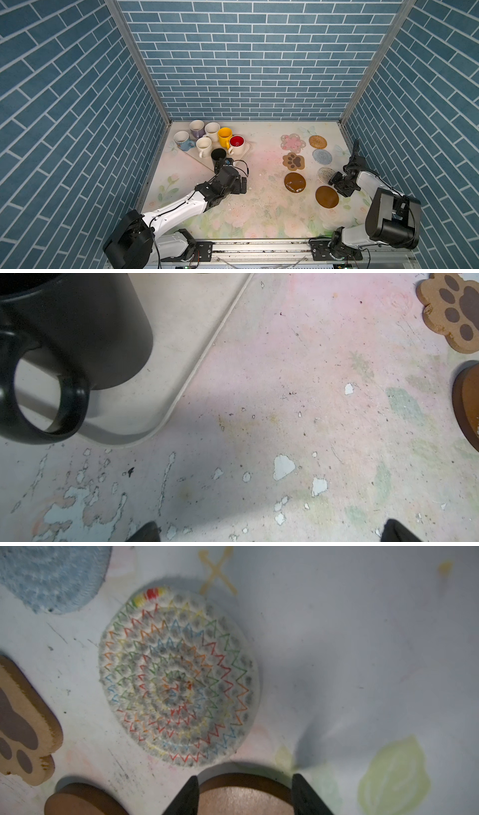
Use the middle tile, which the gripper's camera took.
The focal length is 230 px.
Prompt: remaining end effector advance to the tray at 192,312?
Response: 15.6 cm

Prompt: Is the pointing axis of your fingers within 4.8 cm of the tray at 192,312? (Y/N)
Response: N

